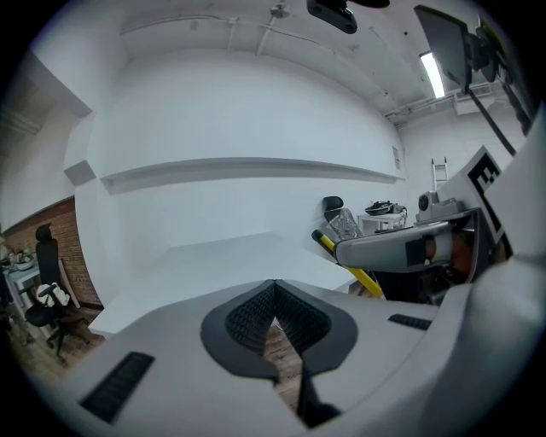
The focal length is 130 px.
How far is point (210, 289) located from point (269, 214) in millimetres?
950

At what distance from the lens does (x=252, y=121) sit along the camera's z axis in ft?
3.415

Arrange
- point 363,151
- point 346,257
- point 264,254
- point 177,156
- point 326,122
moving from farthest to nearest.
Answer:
point 363,151
point 326,122
point 177,156
point 264,254
point 346,257

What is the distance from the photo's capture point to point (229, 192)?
116.3 centimetres

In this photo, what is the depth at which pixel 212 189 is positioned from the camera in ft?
3.633

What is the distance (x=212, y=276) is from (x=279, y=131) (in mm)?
1324

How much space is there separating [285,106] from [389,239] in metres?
1.622

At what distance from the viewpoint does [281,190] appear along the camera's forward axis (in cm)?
133.9

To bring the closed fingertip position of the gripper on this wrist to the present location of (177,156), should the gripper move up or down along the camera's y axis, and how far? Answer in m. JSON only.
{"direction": "up", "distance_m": 0.553}

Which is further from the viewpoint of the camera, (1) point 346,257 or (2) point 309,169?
(2) point 309,169

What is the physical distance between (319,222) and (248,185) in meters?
0.951

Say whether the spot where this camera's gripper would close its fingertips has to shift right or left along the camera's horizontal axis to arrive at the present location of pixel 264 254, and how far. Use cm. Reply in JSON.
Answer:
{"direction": "left", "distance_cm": 5.6}

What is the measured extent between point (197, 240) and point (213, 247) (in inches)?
10.23

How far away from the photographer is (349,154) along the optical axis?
1498mm

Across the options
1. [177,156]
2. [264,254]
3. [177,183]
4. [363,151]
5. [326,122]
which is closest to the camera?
[264,254]

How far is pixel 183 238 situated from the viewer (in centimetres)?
103.9

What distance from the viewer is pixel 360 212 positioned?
1827 millimetres

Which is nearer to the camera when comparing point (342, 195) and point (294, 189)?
point (294, 189)

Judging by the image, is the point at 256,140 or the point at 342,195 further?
the point at 342,195

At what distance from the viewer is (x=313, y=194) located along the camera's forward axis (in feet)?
4.864

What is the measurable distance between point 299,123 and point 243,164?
777 mm

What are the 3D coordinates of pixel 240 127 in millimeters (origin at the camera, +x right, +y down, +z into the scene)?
(-297, -819, 1007)

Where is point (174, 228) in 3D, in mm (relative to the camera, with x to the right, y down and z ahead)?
(-898, 96, 1005)

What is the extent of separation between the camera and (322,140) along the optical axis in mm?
1328

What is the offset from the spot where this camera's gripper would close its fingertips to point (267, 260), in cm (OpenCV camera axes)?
(-3.7, 17.6, 55.5)

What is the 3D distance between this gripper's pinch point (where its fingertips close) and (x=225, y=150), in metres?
1.152

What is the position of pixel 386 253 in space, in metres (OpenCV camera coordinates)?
(0.093, 0.030, 0.084)
